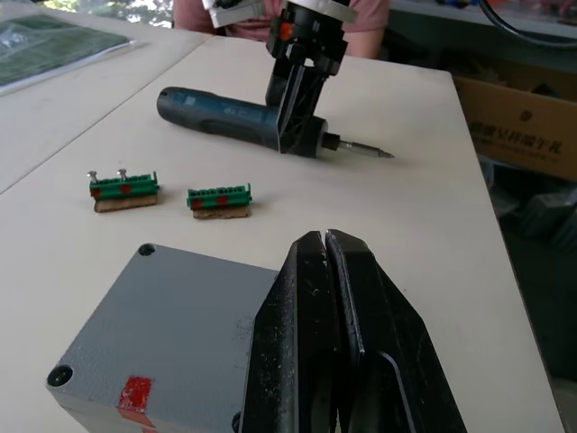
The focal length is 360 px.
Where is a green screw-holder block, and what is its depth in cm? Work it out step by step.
Position in the image: (233, 196)
Edges: (186, 200), (250, 194)
Span in the image = √((250 − 186)² + (200 − 194)²) = 64 px
Real span ≈ 4.6 cm
Distance from the camera = focal length × real span ÷ span in the image = 360 × 4.6 ÷ 64 = 25.9 cm
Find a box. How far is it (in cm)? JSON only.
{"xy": [544, 146], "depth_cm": 123.7}
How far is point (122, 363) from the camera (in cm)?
11.9
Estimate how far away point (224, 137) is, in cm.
33.8
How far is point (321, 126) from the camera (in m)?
0.302
